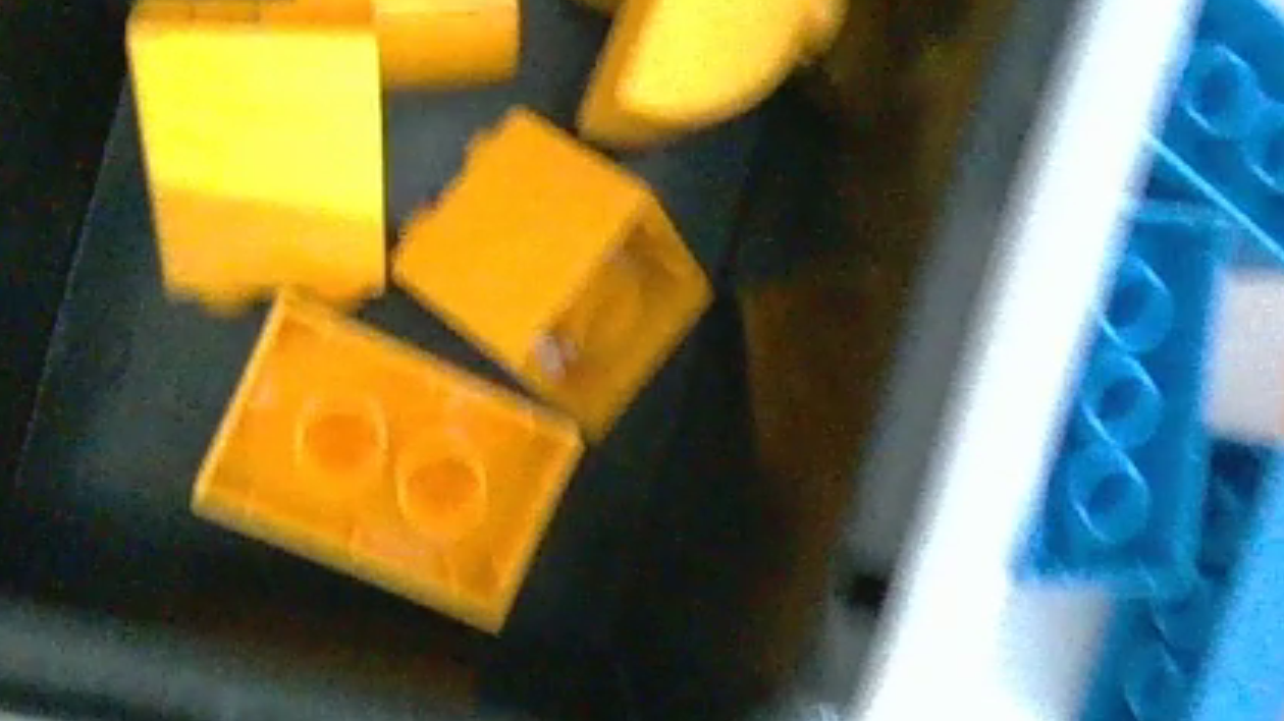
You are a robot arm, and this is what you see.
1. To place a cup beside the yellow brick near (258, 102) on the side away from the yellow lego near (551, 255), should it go right or left of the yellow brick near (258, 102) in the image?
left
2. To slide the blue lego near (1202, 667) away from the yellow lego near (551, 255), which way do I push it, left or right, from the camera's view?
right
3. If you covered the half of the photo that doesn't show the blue lego near (1202, 667), which half would stay visible, right or left?
right
4. If arms enter from the left and right edges of the photo and the nearer arm always does the grasp, should the left arm take the yellow brick near (258, 102)?
yes
